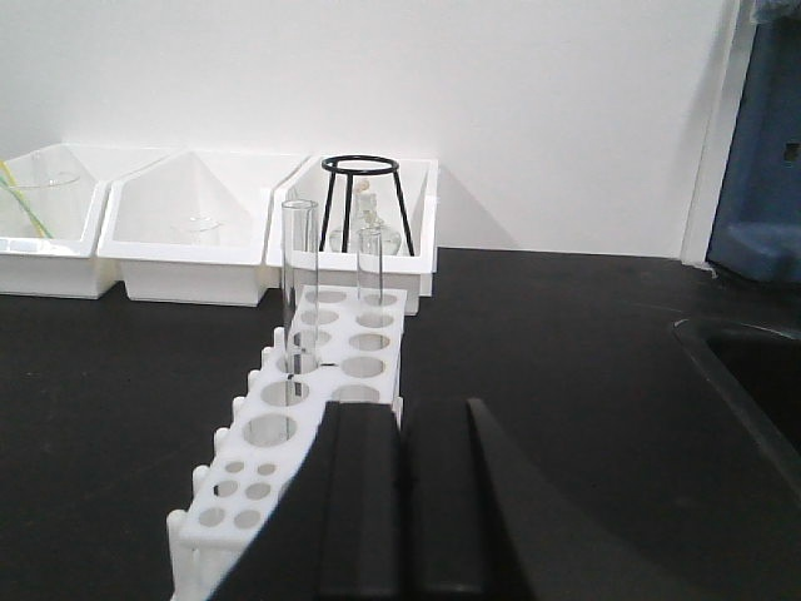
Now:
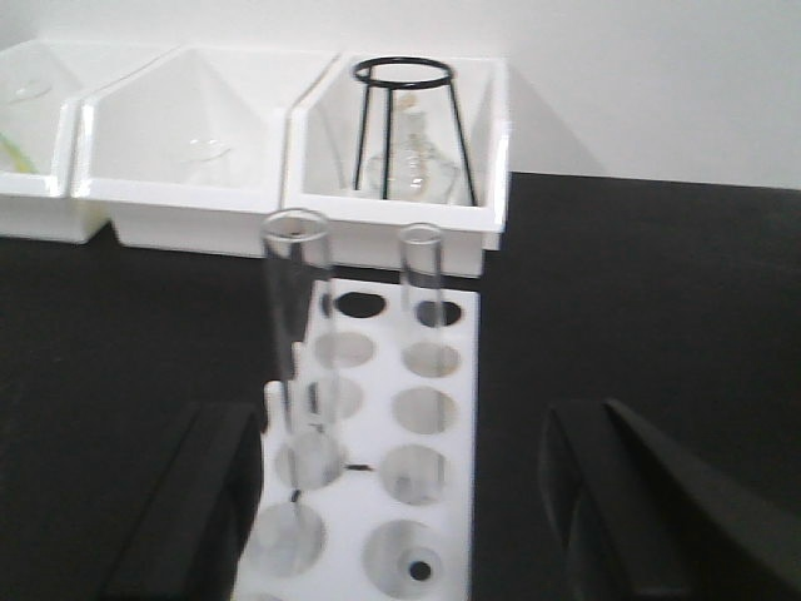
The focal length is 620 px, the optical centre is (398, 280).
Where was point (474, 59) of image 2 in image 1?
[414, 160]
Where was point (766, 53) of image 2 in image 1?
[628, 155]
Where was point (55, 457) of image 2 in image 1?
[95, 427]
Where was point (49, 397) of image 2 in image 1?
[84, 392]
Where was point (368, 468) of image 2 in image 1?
[334, 365]
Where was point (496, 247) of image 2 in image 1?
[428, 292]
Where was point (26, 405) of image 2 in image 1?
[67, 397]
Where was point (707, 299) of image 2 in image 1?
[589, 326]
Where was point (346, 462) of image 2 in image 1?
[320, 363]
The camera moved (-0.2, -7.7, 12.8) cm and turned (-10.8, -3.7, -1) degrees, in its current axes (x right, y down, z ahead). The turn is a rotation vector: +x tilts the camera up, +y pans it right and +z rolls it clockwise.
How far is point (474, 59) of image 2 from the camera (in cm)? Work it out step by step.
In image 1: (414, 160)
Lens distortion: small
Without the rotation = (414, 160) rotated by (10.8, 3.7, 1) degrees = (460, 32)
Shift in y = 32 - 59 = -27 px
Pixels from centre = 32 - 280 = -248 px
Depth = (focal length × move down - pixels from centre × move ahead) / shift = (620 × (-7.7) - (-248) × 12.8) / (-27) = (-4774 - (-3174.4)) / (-27) = -1599.6 / (-27) = 59.2 cm
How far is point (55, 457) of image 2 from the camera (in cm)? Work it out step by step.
In image 1: (95, 427)
Lens distortion: small
Without the rotation = (95, 427) rotated by (10.8, 3.7, 1) degrees = (149, 300)
Shift in y = 300 - 457 = -157 px
Pixels from centre = 300 - 280 = 20 px
Depth = (focal length × move down - pixels from centre × move ahead) / shift = (620 × (-7.7) - 20 × 12.8) / (-157) = (-4774 - 256) / (-157) = -5030 / (-157) = 32.0 cm
